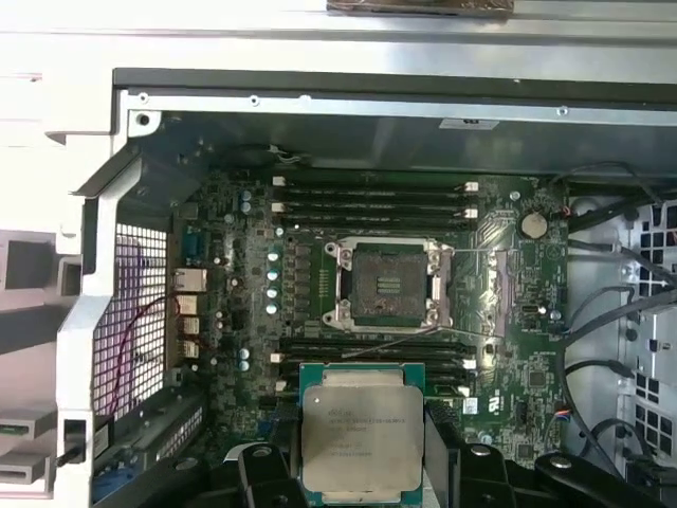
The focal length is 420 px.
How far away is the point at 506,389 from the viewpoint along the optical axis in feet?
1.101

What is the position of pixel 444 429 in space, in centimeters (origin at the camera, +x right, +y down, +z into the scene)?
(3.4, 5.3, 13.1)

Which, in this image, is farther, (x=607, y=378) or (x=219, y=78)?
(x=607, y=378)

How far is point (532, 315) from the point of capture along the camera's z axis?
1.099ft

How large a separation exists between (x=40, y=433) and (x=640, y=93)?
1.493 feet

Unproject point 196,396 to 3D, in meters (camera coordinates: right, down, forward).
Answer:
(-0.109, 0.105, 0.322)

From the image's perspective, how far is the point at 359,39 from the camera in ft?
1.180

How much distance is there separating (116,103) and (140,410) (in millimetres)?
184

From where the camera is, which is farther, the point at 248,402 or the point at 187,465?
the point at 248,402

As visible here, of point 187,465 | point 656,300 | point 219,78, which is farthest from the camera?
point 656,300

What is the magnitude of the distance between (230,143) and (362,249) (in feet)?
0.423

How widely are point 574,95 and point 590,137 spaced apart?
0.040m

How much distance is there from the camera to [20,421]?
32.7 cm

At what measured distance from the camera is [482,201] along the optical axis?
33.7 centimetres

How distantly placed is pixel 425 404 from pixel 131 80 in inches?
7.29

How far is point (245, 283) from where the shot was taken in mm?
338

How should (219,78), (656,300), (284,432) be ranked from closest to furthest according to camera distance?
(284,432), (219,78), (656,300)

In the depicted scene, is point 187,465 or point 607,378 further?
point 607,378

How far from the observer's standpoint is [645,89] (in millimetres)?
186

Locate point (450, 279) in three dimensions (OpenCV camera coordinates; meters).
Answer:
(0.090, 0.016, 0.334)

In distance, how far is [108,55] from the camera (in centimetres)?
35.7

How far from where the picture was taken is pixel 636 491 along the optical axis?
0.308ft

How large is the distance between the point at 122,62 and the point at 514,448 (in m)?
0.459
